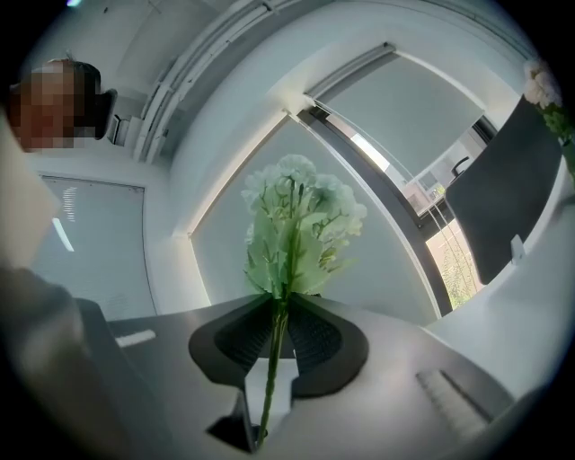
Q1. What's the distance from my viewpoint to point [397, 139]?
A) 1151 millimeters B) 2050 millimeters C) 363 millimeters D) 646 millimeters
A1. C)

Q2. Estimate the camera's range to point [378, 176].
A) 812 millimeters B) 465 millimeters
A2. B)

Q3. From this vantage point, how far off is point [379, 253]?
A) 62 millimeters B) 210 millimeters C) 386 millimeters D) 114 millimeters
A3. C)

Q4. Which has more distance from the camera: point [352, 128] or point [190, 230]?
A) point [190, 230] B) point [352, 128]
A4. A)

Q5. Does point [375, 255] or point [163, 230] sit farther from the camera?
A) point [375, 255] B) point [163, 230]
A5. B)

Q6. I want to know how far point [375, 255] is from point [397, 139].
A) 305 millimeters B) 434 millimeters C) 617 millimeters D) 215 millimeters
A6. B)

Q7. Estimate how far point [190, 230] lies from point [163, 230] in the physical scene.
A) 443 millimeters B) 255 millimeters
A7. B)

